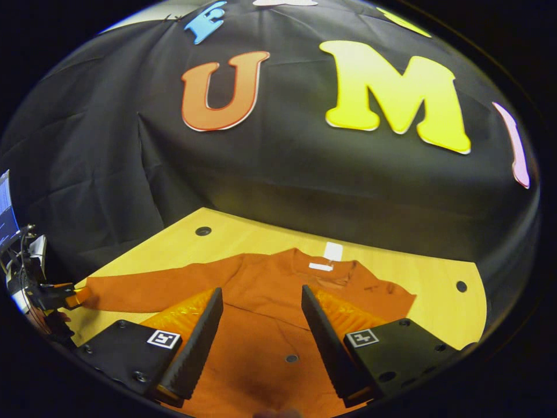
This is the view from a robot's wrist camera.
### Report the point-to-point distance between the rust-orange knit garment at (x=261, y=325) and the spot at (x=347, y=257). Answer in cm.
32.3

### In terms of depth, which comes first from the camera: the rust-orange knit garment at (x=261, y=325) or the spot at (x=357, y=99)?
rust-orange knit garment at (x=261, y=325)

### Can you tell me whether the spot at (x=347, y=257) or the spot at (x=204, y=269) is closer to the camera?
spot at (x=204, y=269)

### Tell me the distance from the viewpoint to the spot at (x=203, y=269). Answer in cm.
42.4

